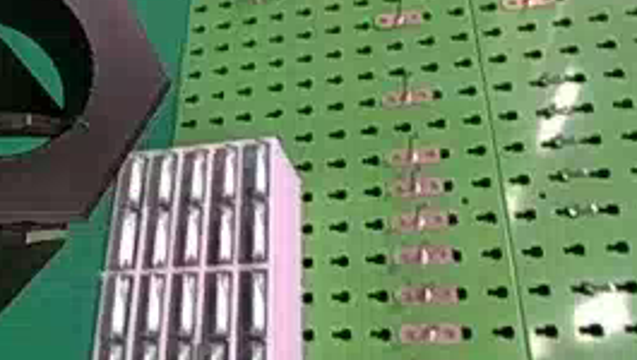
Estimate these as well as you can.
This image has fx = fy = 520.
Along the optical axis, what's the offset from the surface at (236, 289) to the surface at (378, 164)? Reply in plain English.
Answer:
Compared with the surface at (236, 289), the surface at (378, 164) is farther from the lens by 0.20m.
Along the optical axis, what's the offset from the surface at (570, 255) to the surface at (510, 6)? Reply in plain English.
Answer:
Compared with the surface at (570, 255), the surface at (510, 6) is farther from the lens by 0.15m.
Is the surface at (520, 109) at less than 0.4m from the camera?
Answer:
Nope
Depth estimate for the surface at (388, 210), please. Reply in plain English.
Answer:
Seen from the camera, the surface at (388, 210) lies at a depth of 0.75m.
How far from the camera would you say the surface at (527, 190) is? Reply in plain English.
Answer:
The surface at (527, 190) appears at a camera distance of 0.72m.
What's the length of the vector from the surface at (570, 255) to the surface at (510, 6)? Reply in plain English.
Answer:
A string stretched from the surface at (570, 255) to the surface at (510, 6) would measure 0.40m.
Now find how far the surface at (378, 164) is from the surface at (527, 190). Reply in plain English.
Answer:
The Euclidean distance from the surface at (527, 190) to the surface at (378, 164) measures 0.20m.
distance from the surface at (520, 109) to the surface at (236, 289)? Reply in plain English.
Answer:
The real-world distance between the surface at (520, 109) and the surface at (236, 289) is approximately 0.48m.
